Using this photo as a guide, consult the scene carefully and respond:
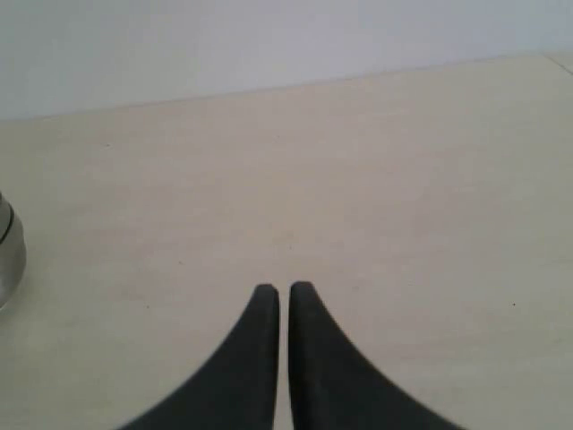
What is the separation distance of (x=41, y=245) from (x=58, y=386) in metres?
0.169

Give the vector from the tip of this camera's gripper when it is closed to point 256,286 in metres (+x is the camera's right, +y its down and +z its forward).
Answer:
(-0.022, 0.039, 0.232)

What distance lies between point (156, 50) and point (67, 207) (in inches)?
10.56

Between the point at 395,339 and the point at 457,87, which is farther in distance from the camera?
the point at 457,87

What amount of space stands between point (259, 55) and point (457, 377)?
500 millimetres

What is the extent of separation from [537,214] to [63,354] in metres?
0.395

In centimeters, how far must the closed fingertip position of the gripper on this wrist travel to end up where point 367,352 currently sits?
19.7

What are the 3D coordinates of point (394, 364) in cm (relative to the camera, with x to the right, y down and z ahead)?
(7.0, 10.8, 28.7)

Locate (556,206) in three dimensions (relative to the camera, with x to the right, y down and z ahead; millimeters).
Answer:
(235, 8, 386)

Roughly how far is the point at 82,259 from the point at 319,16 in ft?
1.409

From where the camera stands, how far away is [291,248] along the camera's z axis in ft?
1.257

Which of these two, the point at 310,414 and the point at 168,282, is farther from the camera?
the point at 168,282

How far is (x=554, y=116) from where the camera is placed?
1.658 feet

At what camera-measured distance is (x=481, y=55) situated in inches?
25.68

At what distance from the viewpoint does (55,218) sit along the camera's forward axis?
1.514 feet

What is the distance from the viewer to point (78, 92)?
0.661 metres

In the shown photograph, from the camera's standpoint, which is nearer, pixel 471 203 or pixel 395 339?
pixel 395 339

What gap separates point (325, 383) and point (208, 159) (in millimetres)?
464

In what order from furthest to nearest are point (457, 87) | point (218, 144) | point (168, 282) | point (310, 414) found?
1. point (457, 87)
2. point (218, 144)
3. point (168, 282)
4. point (310, 414)

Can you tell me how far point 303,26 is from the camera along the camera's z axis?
2.006 ft

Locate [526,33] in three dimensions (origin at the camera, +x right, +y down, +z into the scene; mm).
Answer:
(343, -233, 633)

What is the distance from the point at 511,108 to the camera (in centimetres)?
53.1

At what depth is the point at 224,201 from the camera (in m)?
0.451

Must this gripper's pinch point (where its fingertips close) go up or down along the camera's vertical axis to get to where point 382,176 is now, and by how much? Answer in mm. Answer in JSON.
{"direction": "up", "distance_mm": 54}

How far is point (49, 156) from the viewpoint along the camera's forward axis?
0.573 m

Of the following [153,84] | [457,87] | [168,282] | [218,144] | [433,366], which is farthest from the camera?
[153,84]

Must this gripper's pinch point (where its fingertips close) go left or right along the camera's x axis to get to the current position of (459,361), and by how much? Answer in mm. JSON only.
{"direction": "right", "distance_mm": 111}
